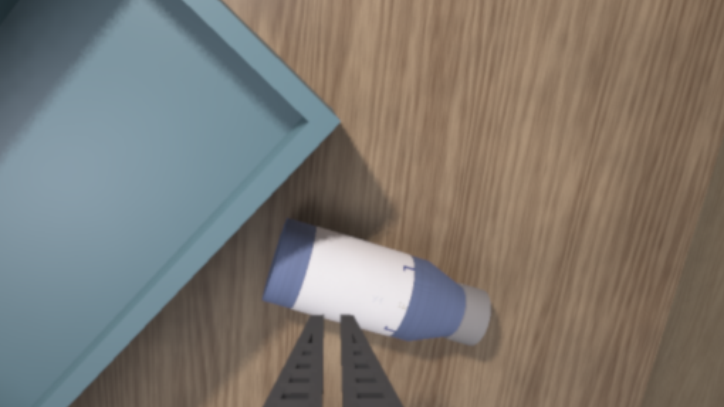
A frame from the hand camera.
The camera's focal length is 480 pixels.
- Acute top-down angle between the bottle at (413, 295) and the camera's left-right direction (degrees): 19
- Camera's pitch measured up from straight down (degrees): 16
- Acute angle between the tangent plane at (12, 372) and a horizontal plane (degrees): 0
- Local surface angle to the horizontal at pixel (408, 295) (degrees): 24
